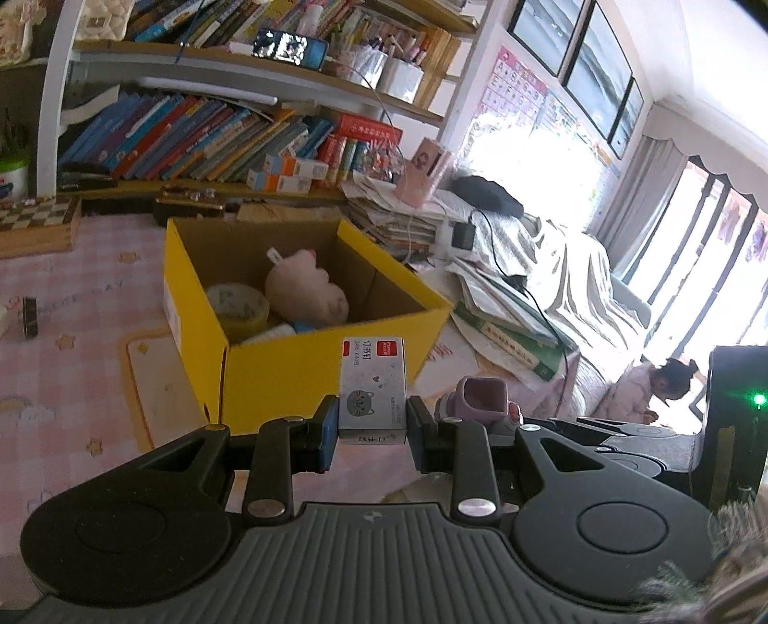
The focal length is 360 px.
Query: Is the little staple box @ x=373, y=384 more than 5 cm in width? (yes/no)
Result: no
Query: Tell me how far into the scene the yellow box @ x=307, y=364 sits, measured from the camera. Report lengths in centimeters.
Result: about 27.5 cm
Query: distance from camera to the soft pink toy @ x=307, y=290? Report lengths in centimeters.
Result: about 42.6 cm
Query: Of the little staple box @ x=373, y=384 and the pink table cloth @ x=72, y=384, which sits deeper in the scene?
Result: the pink table cloth
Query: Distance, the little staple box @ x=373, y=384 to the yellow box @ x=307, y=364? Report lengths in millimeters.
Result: about 145 mm
